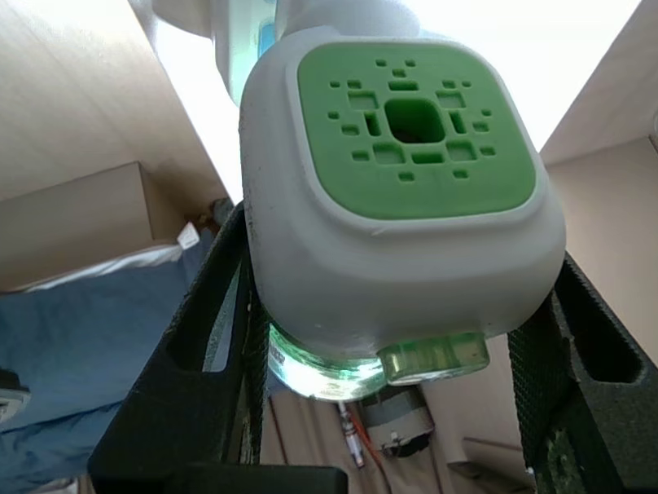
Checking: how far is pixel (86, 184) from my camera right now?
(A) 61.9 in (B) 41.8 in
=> A
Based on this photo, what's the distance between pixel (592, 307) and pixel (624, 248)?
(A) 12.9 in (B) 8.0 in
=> A
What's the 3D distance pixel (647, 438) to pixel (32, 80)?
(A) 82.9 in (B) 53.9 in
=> B
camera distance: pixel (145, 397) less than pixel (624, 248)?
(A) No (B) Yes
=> B
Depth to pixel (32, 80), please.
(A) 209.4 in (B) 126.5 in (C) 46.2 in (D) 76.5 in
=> C
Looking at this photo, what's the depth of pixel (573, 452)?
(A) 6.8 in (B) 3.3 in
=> B
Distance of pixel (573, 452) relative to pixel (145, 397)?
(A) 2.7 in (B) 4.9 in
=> A
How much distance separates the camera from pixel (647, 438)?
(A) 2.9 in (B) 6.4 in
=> A
